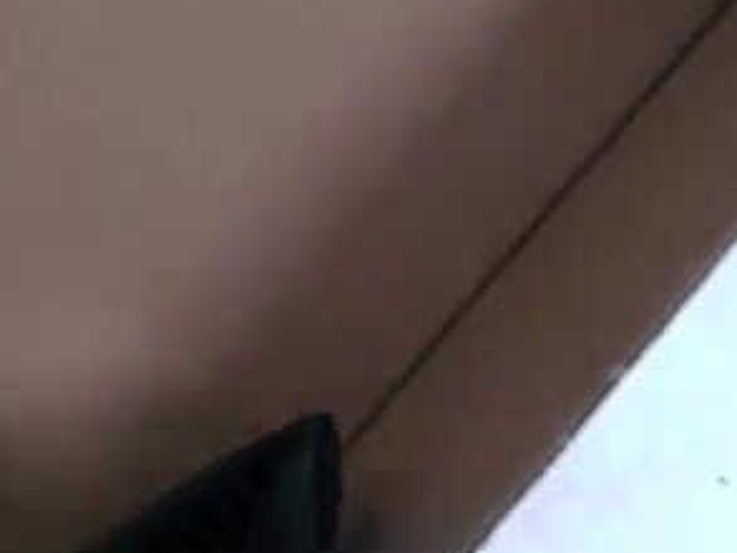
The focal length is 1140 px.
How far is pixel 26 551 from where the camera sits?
15.2 centimetres

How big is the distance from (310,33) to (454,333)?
44mm

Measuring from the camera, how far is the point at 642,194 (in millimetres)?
137

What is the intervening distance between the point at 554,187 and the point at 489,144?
1.1 centimetres

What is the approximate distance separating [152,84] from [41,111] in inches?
0.57

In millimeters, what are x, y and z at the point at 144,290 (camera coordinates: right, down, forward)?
(-29, 2, 150)

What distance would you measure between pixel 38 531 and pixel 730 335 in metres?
0.100

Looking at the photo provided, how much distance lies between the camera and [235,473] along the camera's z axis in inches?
4.62

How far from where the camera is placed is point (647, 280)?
0.121m

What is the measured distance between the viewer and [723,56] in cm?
14.7

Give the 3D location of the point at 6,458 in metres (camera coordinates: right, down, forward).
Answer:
(-0.047, 0.024, 0.150)

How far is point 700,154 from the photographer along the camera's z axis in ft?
0.431

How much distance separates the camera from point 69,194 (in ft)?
0.485

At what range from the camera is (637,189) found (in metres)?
0.140

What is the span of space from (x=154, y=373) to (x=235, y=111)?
36 millimetres

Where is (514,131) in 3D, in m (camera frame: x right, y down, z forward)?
(0.020, -0.020, 0.155)

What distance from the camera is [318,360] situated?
0.155 m
